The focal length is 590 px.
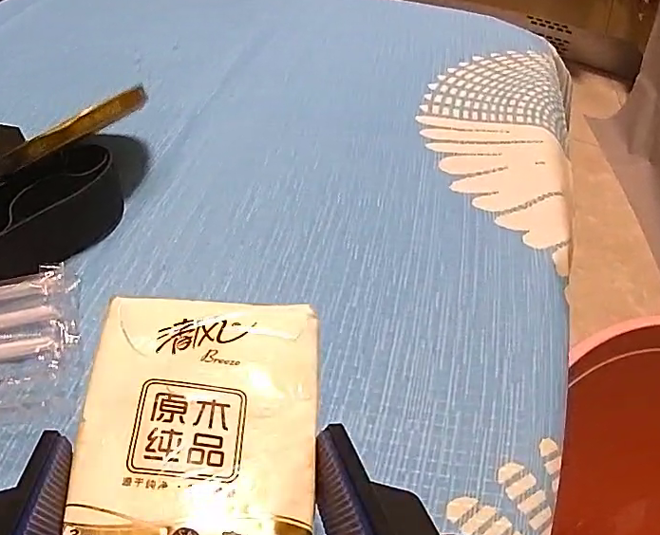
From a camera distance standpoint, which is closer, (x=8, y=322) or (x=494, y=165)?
(x=8, y=322)

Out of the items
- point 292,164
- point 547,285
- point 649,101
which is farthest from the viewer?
point 649,101

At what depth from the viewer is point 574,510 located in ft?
1.077

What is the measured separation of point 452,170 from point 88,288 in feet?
0.535

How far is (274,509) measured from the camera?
105 millimetres

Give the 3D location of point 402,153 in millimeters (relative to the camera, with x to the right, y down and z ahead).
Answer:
(34, -52, 265)

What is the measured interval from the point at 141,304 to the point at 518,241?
0.151m

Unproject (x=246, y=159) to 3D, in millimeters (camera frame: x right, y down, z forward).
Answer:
(-36, -48, 255)

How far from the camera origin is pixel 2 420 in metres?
0.152

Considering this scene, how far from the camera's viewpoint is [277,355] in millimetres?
129

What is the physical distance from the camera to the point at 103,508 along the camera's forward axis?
0.323 feet

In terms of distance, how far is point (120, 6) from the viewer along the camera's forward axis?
0.405 meters

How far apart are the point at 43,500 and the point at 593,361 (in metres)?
0.228

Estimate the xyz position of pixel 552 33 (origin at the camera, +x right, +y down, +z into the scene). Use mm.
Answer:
(503, -497, 1129)

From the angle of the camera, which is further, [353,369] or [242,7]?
[242,7]

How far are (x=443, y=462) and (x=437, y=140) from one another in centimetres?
16.7

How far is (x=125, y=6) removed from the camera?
1.328ft

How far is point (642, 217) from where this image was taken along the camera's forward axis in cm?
78.3

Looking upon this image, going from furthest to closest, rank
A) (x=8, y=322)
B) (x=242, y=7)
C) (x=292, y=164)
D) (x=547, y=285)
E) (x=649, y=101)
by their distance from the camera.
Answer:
(x=649, y=101) → (x=242, y=7) → (x=292, y=164) → (x=547, y=285) → (x=8, y=322)

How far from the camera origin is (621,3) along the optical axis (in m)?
0.981

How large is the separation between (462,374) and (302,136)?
14.4 cm

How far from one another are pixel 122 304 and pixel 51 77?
251mm

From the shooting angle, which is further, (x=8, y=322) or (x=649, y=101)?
(x=649, y=101)
